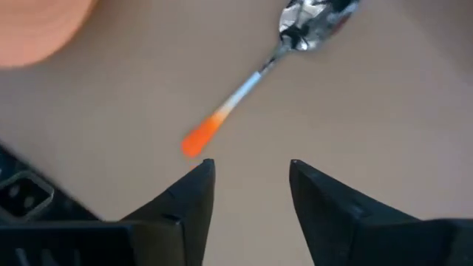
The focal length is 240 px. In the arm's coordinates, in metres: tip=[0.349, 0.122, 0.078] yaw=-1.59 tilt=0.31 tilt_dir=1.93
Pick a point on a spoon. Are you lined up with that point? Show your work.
Spoon: at (251, 85)
Spot straight below the gripper: (280, 110)
Gap right in the picture ≈ -0.021 m
Gap up in the picture ≈ 0.018 m
Picture right, in the arm's axes = (cos(yaw), sin(yaw)) = (cos(-1.59), sin(-1.59)) = (-0.019, -1.000)
Picture up, in the arm's axes = (-sin(yaw), cos(yaw)) = (1.000, -0.019)
Move = gap right * picture right + gap up * picture up = -0.021 * (-0.019, -1.000) + 0.018 * (1.000, -0.019) = (0.018, 0.021) m
Target = tip + move = (0.349, 0.122) + (0.018, 0.021) = (0.367, 0.143) m
Length of the move = sqrt(0.018^2 + 0.021^2) = 0.028 m
Lined up (within 0.02 m)? 0.028 >= 0.02, so no
